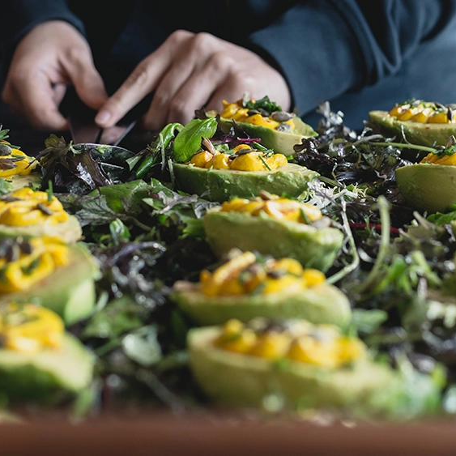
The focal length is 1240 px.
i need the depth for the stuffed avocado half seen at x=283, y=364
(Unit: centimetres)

approx. 61.8 cm

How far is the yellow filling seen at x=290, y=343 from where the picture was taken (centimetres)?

approx. 63.0 cm

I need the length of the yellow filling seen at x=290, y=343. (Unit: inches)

approx. 2.9 in

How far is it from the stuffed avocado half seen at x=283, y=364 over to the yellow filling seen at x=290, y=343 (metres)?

approx. 0.016 m

